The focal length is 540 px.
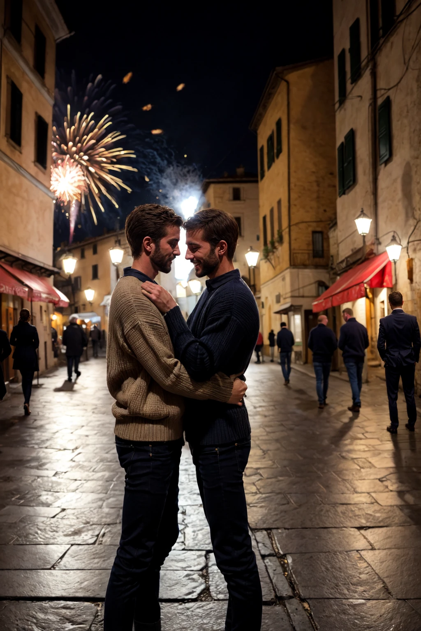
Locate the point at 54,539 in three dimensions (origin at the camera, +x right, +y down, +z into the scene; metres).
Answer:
(-1.13, 1.62, 3.92)

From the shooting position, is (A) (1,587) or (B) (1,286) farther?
(B) (1,286)

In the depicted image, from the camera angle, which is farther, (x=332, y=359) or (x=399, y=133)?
(x=332, y=359)

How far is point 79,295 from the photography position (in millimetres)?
53031

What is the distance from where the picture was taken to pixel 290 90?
85.3 ft

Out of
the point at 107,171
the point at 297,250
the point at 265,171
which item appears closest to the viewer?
the point at 107,171

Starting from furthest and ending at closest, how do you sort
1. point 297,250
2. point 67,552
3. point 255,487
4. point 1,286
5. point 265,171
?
point 265,171 > point 297,250 > point 1,286 > point 255,487 > point 67,552

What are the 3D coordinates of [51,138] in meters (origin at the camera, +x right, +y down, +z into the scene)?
(-5.84, -6.50, 19.89)

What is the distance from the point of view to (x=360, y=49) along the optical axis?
16453 mm

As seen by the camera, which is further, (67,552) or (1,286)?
(1,286)

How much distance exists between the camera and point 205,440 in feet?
7.68

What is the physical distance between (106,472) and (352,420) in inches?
188

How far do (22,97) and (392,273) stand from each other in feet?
40.9

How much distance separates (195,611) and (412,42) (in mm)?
13285

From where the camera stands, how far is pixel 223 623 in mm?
2754

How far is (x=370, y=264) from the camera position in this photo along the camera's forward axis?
14805 mm

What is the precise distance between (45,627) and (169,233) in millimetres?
2044

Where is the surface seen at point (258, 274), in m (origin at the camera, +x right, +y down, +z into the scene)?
(3.62, -3.09, 40.50)

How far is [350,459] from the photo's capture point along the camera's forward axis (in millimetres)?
6270

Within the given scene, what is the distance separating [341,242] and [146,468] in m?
17.9

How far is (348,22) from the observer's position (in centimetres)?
1731

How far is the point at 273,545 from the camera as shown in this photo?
3.76 m

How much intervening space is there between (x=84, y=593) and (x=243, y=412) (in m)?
1.52
